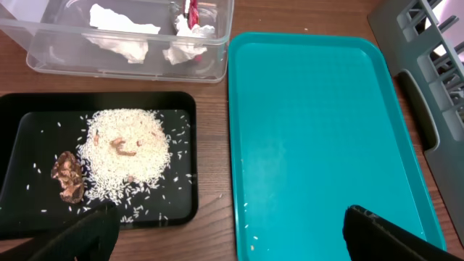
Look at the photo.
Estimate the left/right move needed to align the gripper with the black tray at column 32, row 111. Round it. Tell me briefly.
Around 30 cm to the left.
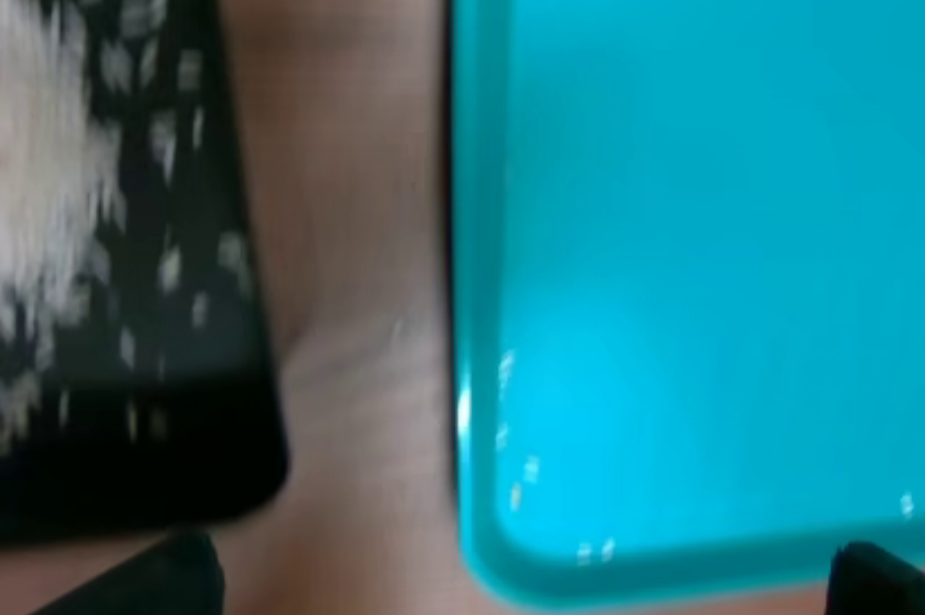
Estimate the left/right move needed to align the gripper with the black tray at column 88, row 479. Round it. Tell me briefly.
Around 14 cm to the left.
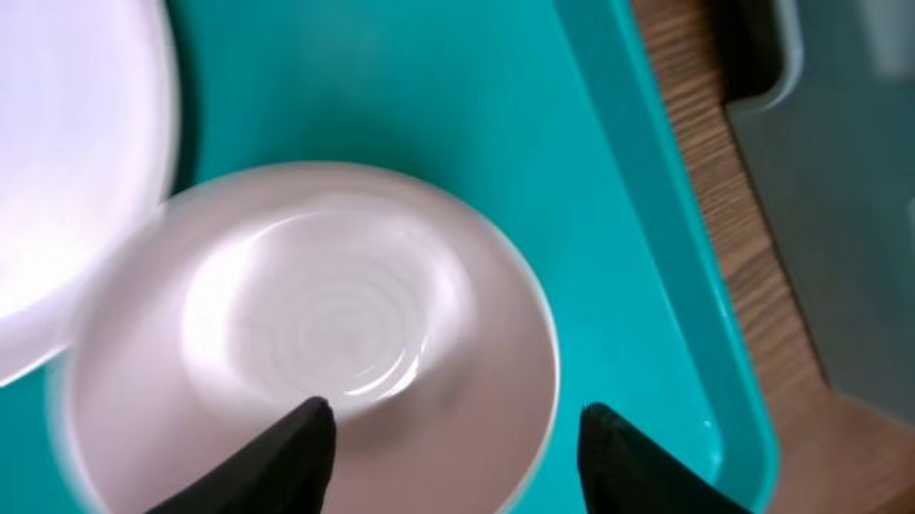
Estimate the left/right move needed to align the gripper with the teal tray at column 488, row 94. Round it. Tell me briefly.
Around 1 cm to the right.
